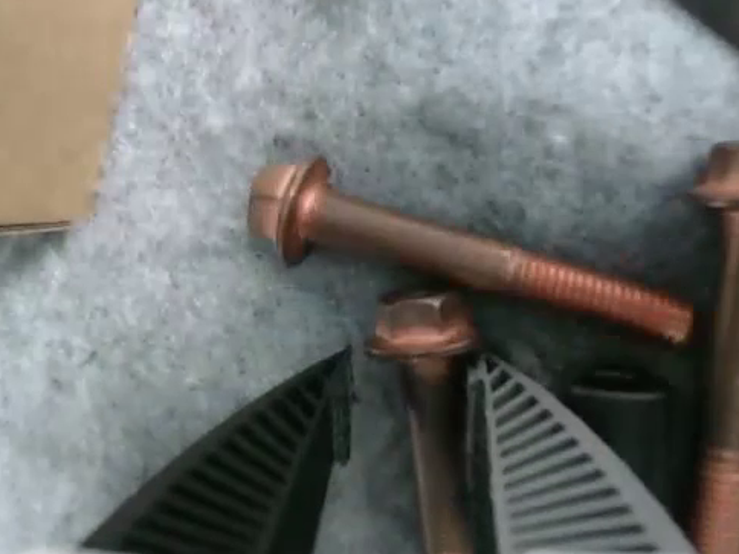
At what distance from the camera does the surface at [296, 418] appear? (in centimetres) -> Approx. 11.3 cm.
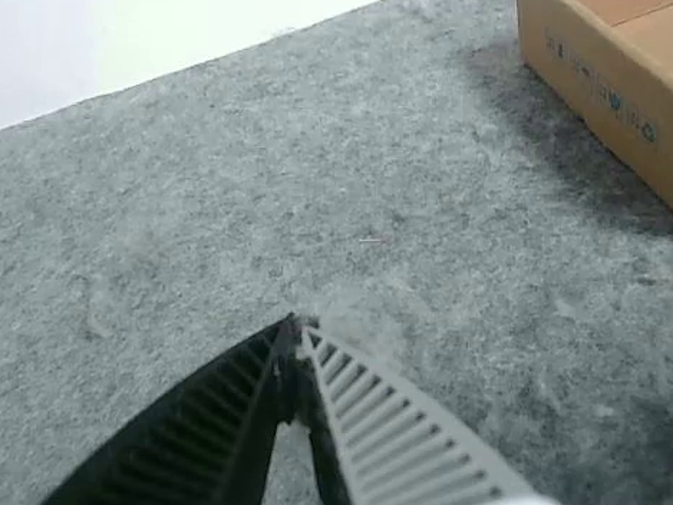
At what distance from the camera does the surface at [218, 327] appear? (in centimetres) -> Approx. 26.7 cm.
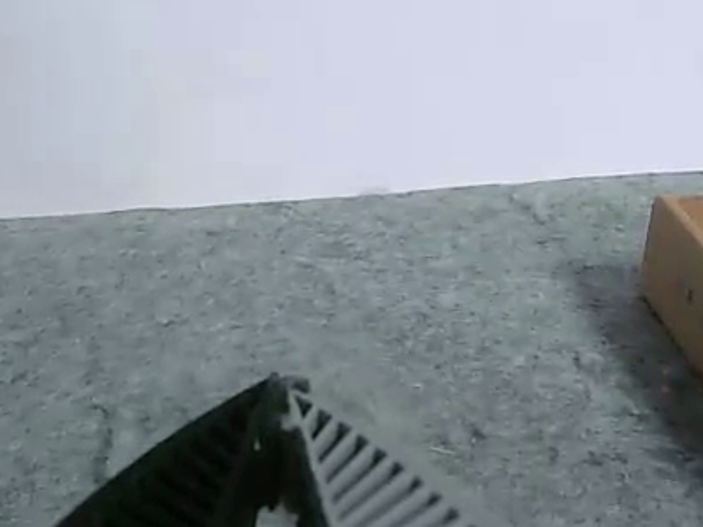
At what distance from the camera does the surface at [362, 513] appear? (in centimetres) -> Approx. 9.8 cm.
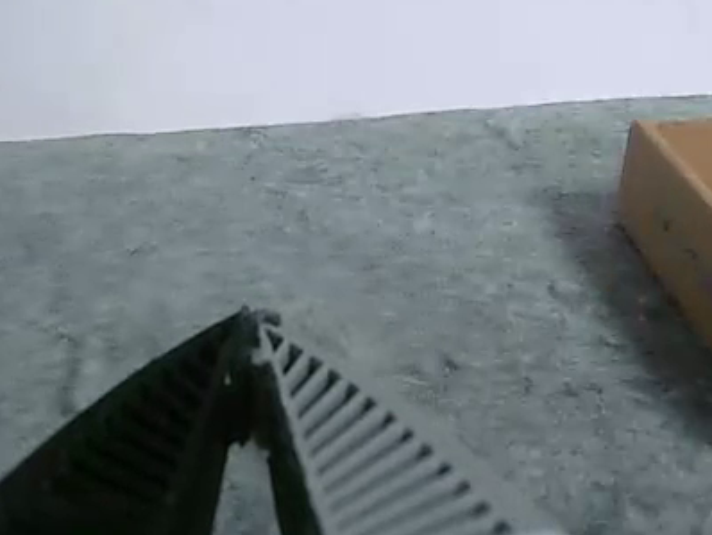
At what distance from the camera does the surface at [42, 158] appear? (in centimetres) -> Approx. 46.4 cm.
